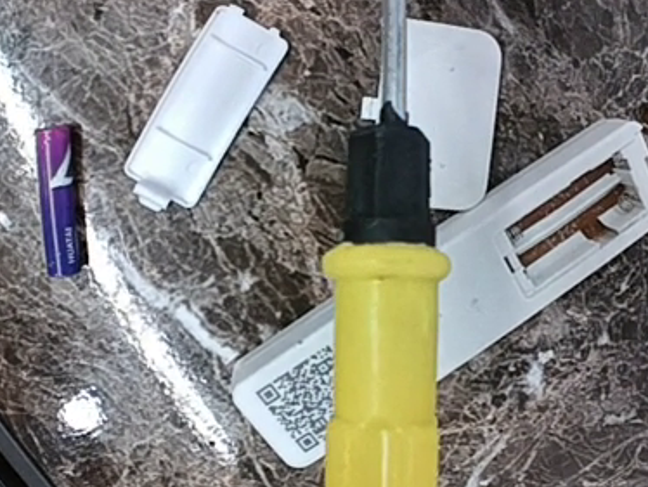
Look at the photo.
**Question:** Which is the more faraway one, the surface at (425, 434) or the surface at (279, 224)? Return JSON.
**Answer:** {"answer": "surface at (279, 224)"}

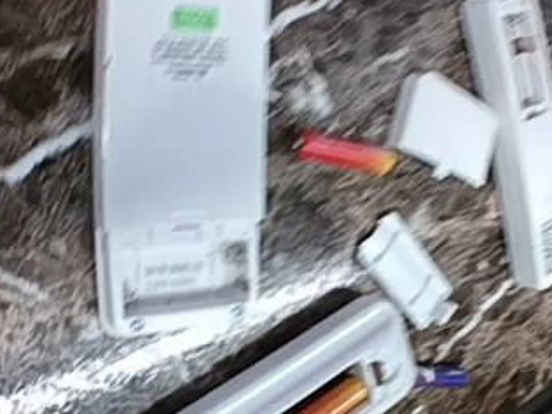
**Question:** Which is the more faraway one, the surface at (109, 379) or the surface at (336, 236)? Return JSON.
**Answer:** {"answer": "surface at (336, 236)"}

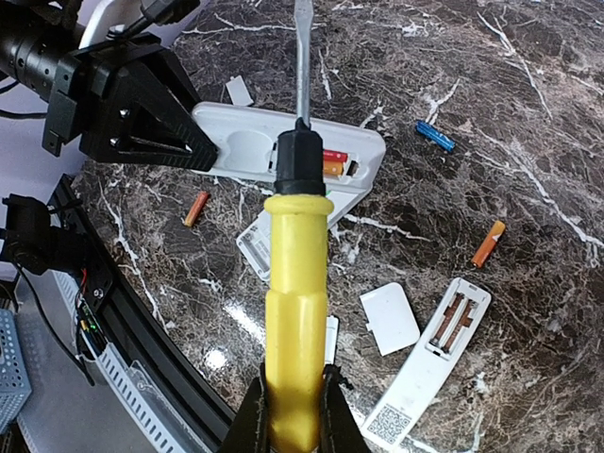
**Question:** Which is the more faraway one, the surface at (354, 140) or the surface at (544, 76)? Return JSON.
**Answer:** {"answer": "surface at (544, 76)"}

